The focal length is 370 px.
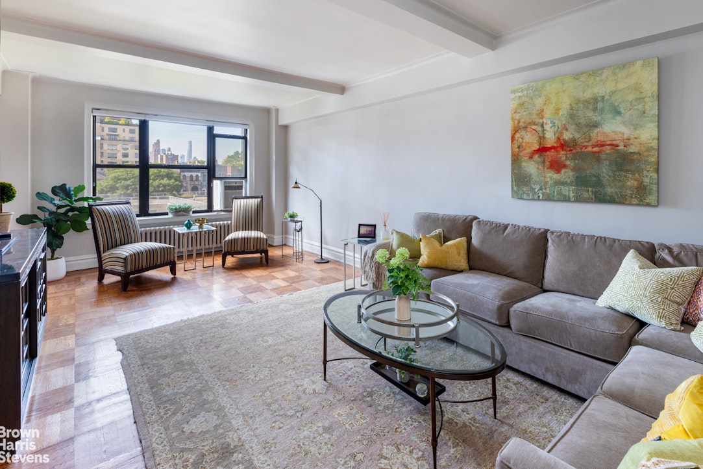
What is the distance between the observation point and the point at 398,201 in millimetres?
4758

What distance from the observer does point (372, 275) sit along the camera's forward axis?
4043 mm

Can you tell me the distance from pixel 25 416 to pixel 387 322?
205 cm

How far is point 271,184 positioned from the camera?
22.7ft

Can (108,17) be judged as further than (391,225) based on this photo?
No

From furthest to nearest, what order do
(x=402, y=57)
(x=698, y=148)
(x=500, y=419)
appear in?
(x=402, y=57) > (x=698, y=148) > (x=500, y=419)

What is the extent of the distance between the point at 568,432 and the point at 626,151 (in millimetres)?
2390

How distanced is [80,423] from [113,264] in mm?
2716

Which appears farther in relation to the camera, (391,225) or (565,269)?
(391,225)

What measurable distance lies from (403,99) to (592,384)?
358 centimetres

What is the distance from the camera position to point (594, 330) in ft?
7.00

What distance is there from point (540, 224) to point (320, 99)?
373 cm

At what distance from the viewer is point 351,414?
2.09 metres

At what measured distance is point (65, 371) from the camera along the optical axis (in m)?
2.53

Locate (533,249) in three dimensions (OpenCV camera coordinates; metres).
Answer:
(1.50, 0.12, 3.05)

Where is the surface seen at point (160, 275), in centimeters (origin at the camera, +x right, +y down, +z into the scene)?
(-257, 56, 498)

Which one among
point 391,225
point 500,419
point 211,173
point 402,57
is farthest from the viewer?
point 211,173

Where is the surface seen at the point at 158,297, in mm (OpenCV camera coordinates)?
(-2139, 693, 4090)

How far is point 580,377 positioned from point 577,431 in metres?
1.04

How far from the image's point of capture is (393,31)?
3297mm

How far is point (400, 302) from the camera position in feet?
7.38

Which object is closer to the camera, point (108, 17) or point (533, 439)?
point (533, 439)

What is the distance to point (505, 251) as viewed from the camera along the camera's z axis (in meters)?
3.20
